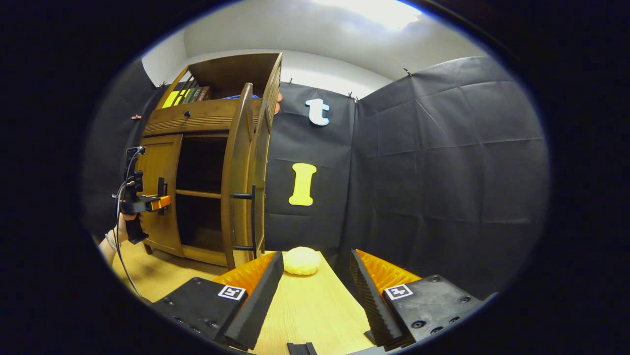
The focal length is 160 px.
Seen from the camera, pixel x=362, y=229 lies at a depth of 95.4 cm.
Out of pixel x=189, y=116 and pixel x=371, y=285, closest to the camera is pixel x=371, y=285.
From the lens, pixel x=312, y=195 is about 110.8 cm away.
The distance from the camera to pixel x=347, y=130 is 118.2 cm.
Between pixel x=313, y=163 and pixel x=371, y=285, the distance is 105.8 cm.
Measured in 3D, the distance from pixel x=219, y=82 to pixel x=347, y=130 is 103.9 cm.
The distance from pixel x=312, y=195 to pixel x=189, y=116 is 92.5 cm.
